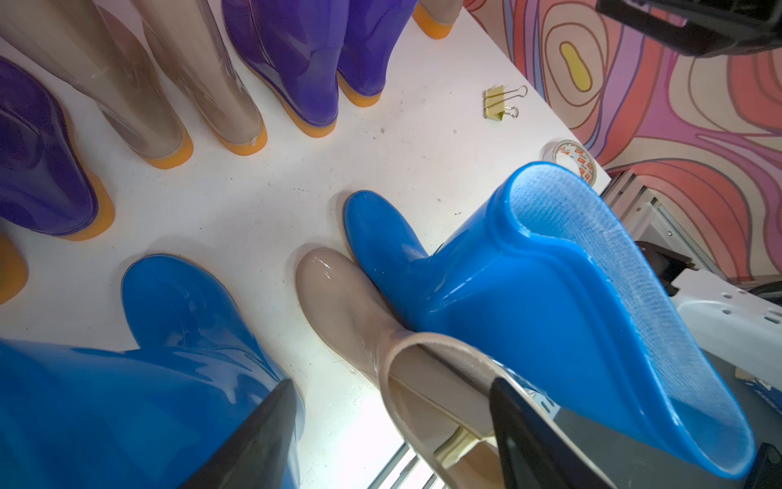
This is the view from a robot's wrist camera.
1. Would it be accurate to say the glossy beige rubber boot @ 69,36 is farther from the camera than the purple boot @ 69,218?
No.
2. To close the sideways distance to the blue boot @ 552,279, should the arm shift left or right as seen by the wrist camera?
Right.
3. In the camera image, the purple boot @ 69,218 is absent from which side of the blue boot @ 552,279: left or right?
Right.
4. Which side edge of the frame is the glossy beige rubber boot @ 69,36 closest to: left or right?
Left.
